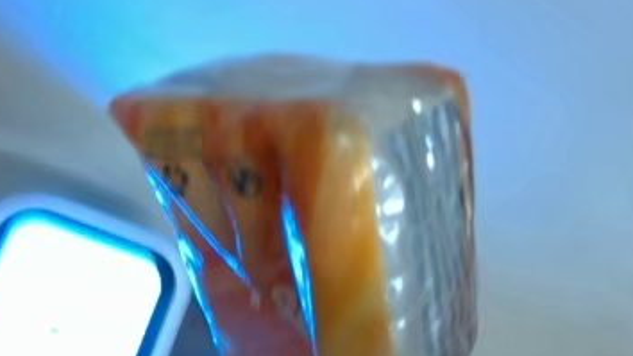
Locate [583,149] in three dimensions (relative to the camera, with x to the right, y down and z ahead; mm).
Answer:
(110, -12, 230)

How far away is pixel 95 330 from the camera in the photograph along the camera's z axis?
24.2cm

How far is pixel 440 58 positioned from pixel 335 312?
15.7cm

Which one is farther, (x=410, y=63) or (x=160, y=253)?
(x=160, y=253)

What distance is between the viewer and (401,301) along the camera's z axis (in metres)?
0.073

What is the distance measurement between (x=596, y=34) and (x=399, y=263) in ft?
0.520

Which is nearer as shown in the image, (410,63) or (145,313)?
(410,63)

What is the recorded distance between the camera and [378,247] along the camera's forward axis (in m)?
0.072

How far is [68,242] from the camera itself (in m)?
0.247

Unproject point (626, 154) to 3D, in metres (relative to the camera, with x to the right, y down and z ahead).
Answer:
(0.127, -0.010, 0.227)

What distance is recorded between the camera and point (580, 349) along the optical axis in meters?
0.339

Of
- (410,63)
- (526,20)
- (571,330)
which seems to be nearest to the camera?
(526,20)

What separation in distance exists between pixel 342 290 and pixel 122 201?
257 mm

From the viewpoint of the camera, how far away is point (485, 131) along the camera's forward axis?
0.231 m

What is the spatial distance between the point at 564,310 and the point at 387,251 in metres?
0.281

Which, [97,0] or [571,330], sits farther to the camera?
[571,330]

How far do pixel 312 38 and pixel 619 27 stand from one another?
0.352 ft

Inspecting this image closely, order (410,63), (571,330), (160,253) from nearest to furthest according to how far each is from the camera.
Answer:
(410,63), (160,253), (571,330)

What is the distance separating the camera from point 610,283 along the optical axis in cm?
28.8

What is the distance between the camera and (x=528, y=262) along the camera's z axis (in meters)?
0.288

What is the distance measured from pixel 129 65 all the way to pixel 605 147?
19.5 centimetres

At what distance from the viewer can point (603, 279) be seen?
0.944 ft

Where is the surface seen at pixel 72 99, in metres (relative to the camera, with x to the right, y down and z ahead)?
(-0.104, -0.034, 0.261)
